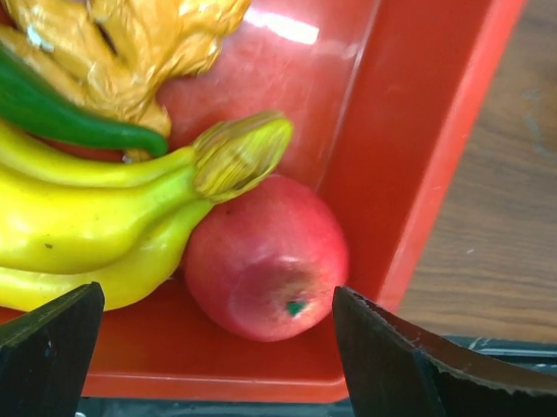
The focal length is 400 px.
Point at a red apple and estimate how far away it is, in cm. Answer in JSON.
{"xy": [267, 258], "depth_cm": 16.3}
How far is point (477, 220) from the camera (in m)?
0.272
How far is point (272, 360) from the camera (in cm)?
18.9
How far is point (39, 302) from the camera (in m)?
0.164
